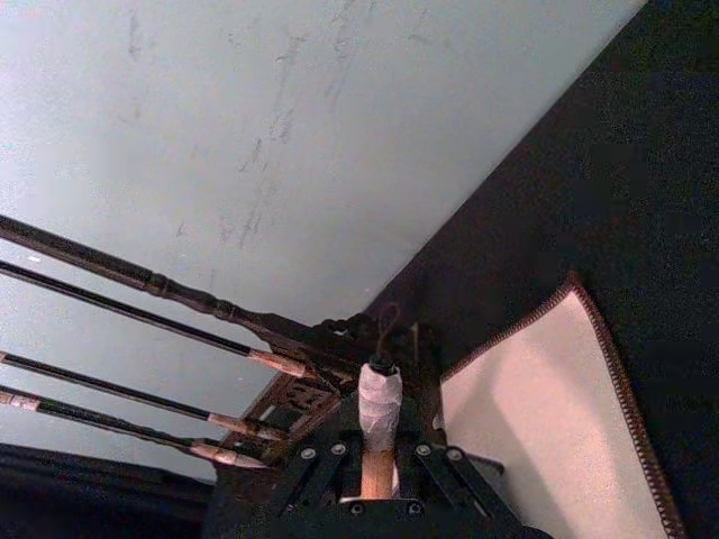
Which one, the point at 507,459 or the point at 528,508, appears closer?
the point at 528,508

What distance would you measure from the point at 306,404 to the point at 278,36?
0.906 feet

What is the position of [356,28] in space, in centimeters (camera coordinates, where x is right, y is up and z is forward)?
(0.0, 16.5, 30.0)

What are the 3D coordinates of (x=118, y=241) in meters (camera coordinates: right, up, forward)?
(-0.254, 0.030, 0.468)

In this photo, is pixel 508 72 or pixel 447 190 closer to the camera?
pixel 508 72

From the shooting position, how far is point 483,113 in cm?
33.9

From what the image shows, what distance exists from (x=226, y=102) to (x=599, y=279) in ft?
0.949

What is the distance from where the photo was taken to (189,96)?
342 mm

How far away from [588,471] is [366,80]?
0.281 metres

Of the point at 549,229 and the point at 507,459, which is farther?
the point at 549,229

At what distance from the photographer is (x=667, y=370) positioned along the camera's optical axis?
180 millimetres

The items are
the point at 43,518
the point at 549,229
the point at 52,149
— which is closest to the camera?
the point at 549,229

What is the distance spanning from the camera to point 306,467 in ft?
0.408

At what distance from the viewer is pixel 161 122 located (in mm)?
361

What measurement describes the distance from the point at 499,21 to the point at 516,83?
0.046 meters

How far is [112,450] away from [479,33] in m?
1.046

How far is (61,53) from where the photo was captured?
0.323m

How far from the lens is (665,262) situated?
0.649 feet

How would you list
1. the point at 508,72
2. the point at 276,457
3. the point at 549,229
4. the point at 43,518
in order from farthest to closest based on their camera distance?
the point at 43,518 → the point at 276,457 → the point at 508,72 → the point at 549,229

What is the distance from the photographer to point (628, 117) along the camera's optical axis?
9.80 inches

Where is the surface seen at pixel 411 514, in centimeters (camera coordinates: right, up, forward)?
(1.2, -5.5, 9.8)

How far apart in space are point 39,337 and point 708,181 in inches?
29.65

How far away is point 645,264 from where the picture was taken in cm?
20.7
